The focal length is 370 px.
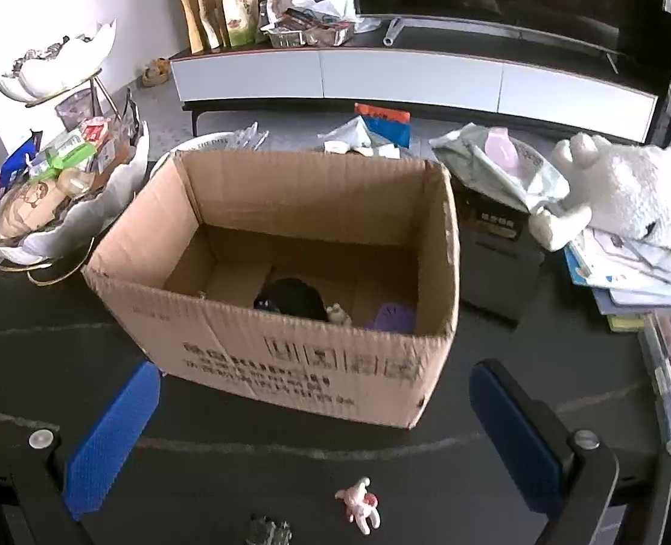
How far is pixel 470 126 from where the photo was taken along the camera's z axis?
41.1cm

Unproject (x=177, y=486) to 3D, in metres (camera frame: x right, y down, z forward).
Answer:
(-0.126, 0.179, 0.249)

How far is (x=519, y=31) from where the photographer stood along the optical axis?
1161 mm

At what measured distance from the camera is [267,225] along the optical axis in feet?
1.020

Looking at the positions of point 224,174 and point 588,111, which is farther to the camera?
point 588,111

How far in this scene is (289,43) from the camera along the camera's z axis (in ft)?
3.728

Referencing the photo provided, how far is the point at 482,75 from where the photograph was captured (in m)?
1.058

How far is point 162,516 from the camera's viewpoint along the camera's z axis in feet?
0.753

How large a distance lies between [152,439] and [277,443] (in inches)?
4.51

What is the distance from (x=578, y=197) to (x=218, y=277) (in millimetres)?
415

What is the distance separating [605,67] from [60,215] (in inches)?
67.38

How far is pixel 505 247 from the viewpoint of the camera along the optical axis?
0.344 metres

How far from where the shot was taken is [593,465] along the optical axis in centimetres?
5.9

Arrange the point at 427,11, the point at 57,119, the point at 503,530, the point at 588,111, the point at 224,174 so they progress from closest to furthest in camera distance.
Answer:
1. the point at 503,530
2. the point at 224,174
3. the point at 588,111
4. the point at 427,11
5. the point at 57,119

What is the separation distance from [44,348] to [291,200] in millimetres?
349

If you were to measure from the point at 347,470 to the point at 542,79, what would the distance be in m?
1.297

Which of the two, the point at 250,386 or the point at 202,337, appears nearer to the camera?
the point at 202,337

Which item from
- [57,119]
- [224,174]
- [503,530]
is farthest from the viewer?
[57,119]

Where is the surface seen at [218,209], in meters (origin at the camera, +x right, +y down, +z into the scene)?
(-0.104, -0.055, 0.316)

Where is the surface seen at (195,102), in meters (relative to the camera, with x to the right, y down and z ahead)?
(-0.601, -0.730, 1.403)

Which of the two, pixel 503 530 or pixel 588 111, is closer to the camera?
pixel 503 530

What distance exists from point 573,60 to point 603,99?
22.1cm

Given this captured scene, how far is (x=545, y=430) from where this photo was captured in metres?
0.073
